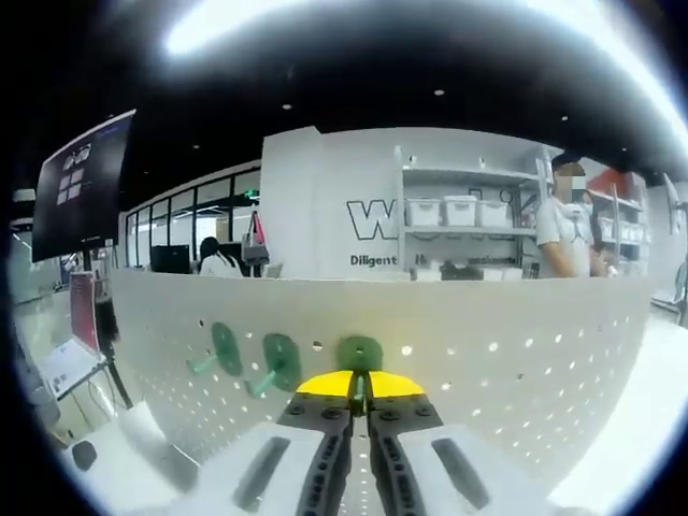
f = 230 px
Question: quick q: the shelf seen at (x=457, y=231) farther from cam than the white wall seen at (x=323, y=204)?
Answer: No.

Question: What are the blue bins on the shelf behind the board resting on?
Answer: The bins on that shelf are white, not blue, and they rest on a light-coloured shelf board.

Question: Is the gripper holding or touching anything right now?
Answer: Its yellow tips are at a green peg piece on the perforated board, and they seem to be touching or gripping it.

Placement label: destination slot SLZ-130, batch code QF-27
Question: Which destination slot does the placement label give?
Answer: The label gives destination slot SLZ-130.

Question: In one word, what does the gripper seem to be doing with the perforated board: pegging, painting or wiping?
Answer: Pegging

